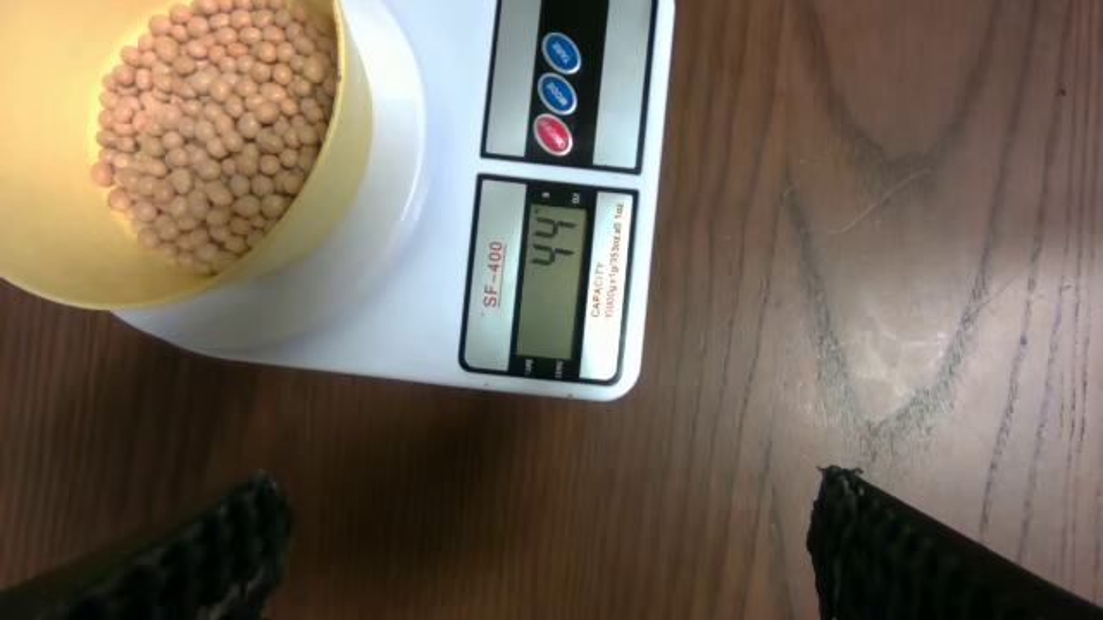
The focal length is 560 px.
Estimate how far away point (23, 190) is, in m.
0.160
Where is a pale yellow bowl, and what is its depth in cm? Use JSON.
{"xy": [74, 259], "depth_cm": 15.6}
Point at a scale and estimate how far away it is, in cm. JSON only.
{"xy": [469, 286], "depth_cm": 19.5}
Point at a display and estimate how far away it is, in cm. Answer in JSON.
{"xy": [557, 223], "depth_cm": 19.7}
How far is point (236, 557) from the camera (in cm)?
8.4
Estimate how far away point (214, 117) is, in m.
0.174
